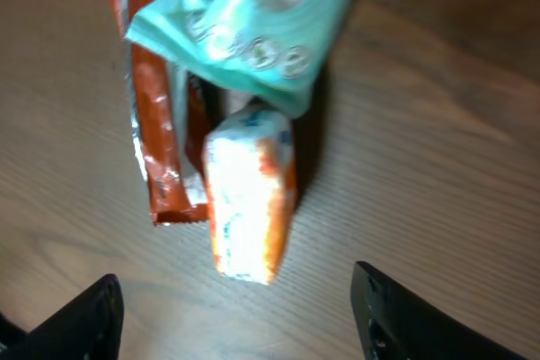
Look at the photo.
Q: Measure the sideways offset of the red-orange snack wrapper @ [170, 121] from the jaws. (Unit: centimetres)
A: 2.7 centimetres to the left
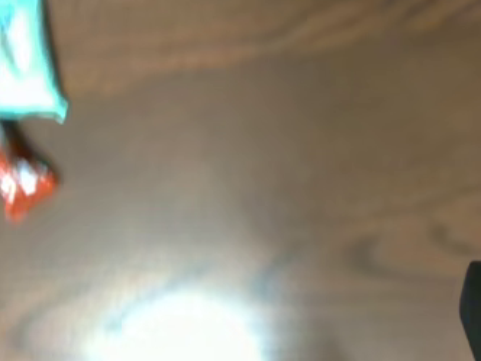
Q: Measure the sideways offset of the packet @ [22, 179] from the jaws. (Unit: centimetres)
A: 17.1 centimetres to the left
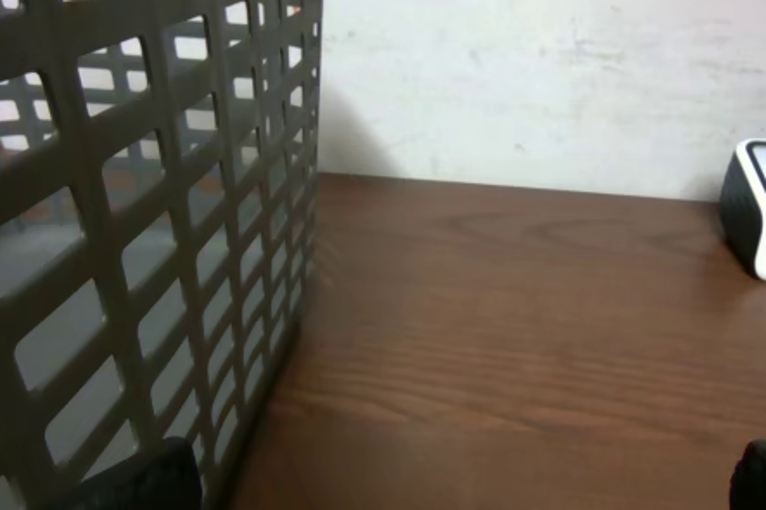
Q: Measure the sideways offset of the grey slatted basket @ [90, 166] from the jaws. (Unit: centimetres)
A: 7.9 centimetres to the left
